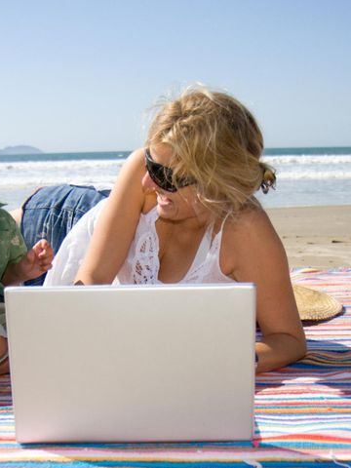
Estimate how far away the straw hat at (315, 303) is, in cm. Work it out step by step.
Edges: (296, 305), (342, 305)
True size ~ 25.7 cm
Size in the image = 342 - 296 = 46 px
Focal length ~ 600 px
Depth = focal length * true size / size in the image = 600 * 25.7 / 46 = 335.2 cm
